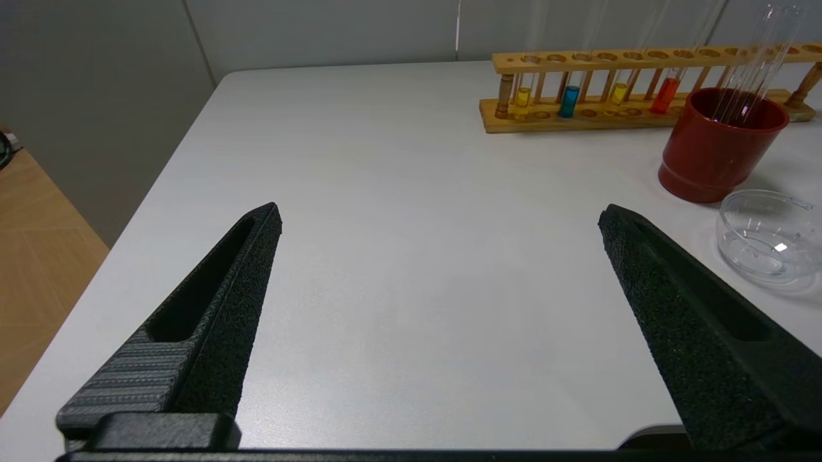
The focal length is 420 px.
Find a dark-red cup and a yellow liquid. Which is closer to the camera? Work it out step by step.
Dark-red cup: pixel (711, 154), depth ≈ 38.2 cm
Yellow liquid: pixel (523, 92), depth ≈ 52.2 cm
Comparison: 38.2 < 52.2
Closer: dark-red cup
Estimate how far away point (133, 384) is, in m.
0.068
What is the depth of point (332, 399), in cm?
28.6
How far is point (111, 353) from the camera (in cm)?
31.6
